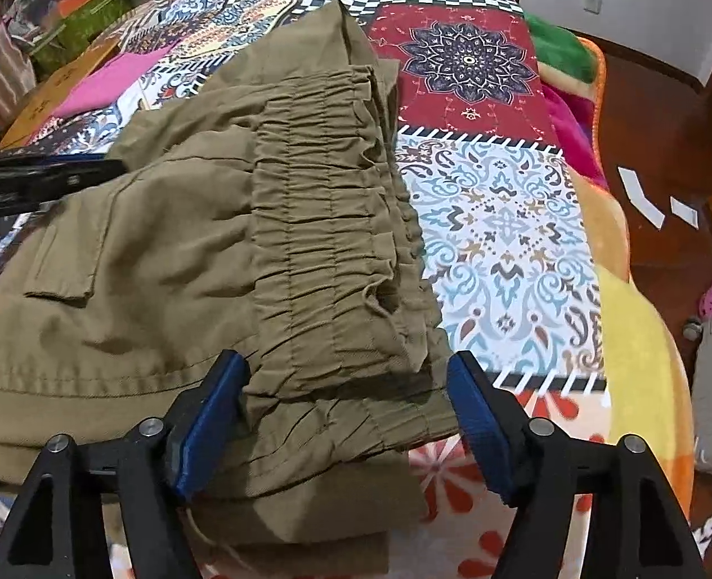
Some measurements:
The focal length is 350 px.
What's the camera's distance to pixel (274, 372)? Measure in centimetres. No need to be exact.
Roughly 11 cm
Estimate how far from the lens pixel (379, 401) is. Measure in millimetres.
Roughly 114 mm
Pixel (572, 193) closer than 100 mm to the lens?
No
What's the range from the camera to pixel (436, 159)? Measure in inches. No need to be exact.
Roughly 8 in
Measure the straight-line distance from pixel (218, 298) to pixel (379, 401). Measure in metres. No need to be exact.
Roughly 0.07 m
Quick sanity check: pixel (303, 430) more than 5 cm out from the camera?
Yes
